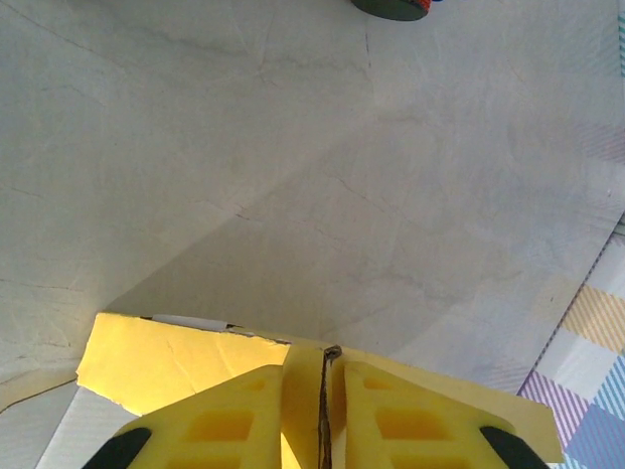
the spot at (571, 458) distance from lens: 59 centimetres.
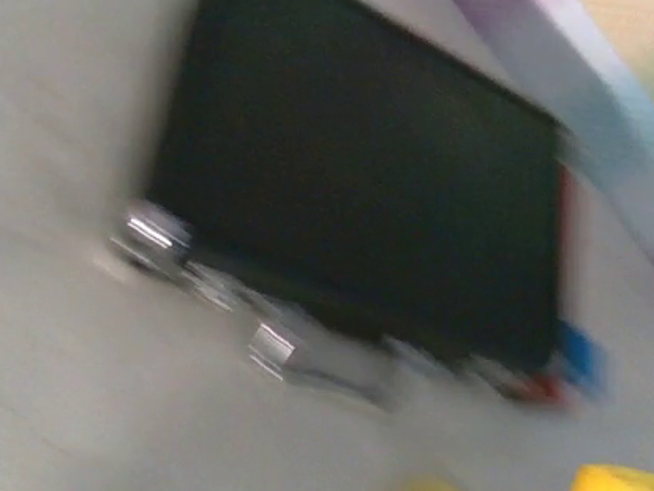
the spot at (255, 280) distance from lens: 31 centimetres.
